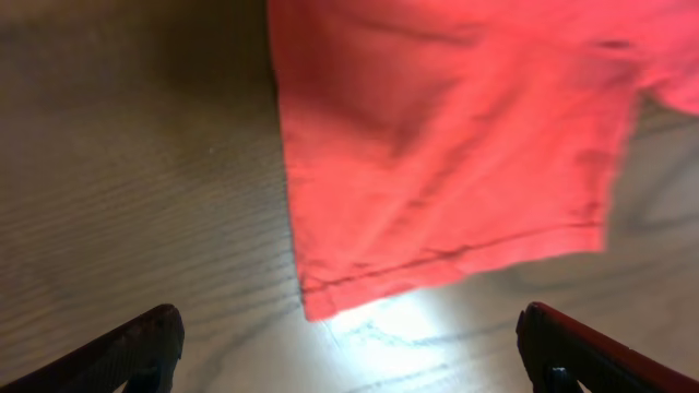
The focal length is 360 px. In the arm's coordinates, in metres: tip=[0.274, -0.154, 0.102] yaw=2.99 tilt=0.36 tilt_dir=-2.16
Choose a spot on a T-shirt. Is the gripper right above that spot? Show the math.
T-shirt: pixel (457, 102)
Where the gripper would land: (319, 231)
Error right in the image ≈ 0.078 m
Error up in the image ≈ 0.075 m
Image right, in the arm's axes = (cos(yaw), sin(yaw)) = (cos(2.99), sin(2.99)) = (-0.989, 0.151)
Image up, in the arm's axes = (-sin(yaw), cos(yaw)) = (-0.151, -0.989)
Move = error right * image right + error up * image up = 0.078 * (-0.989, 0.151) + 0.075 * (-0.151, -0.989) = (-0.088, -0.062) m
Goal = tip + move = (0.274, -0.154) + (-0.088, -0.062) = (0.186, -0.216) m
Distance to move = sqrt((-0.088)^2 + (-0.062)^2) = 0.108 m
Lined up (within 0.02 m)? 0.108 >= 0.02, so no
